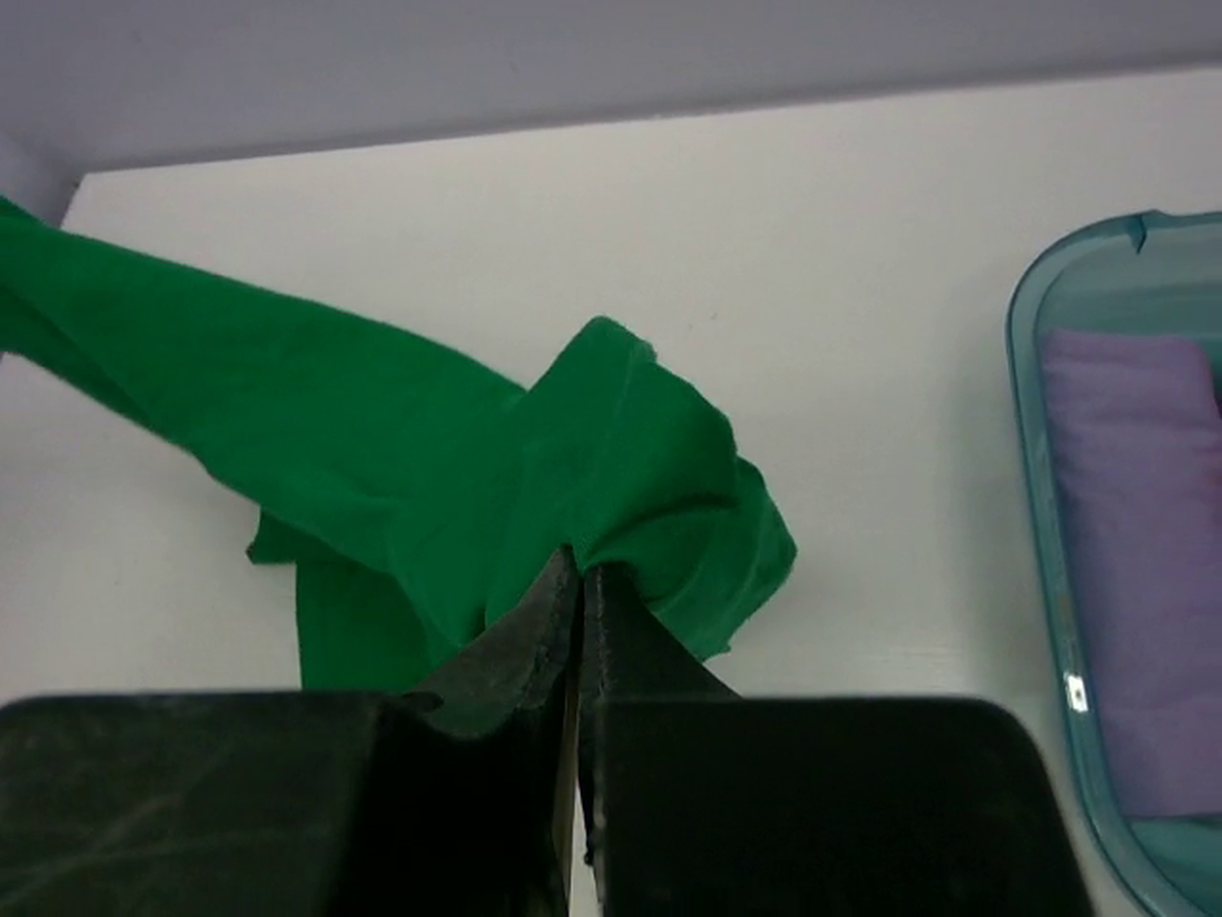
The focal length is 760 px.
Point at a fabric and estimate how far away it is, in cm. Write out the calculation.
Pixel: (1135, 425)
Opposite edges: (1123, 336), (1187, 815)
Size in the image = √((1187 − 1123)² + (815 − 336)²) = 483 px
Physical size ≈ 25.0 cm
Depth = focal length × physical size / size in the image = 760 × 25.0 / 483 = 39.3 cm
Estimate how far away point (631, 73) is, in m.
0.586
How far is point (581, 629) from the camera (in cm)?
10.5
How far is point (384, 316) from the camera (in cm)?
61.6
